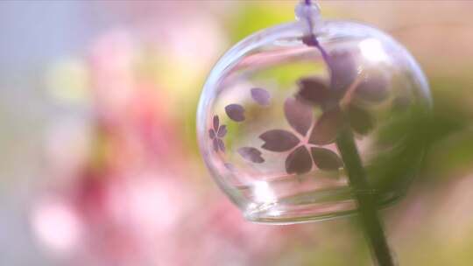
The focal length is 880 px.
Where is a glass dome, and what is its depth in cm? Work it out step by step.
Pixel: (307, 118)
Edge pixels: (206, 162), (421, 71)
Span in pixels = sqrt((421 - 206)**2 + (162 - 71)**2) = 233 px
Actual span ~ 7.9 cm
Depth = focal length * actual span / span in pixels = 880 * 7.9 / 233 = 29.8 cm
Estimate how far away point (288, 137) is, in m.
0.30
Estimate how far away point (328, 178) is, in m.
0.30
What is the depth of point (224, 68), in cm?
31.1
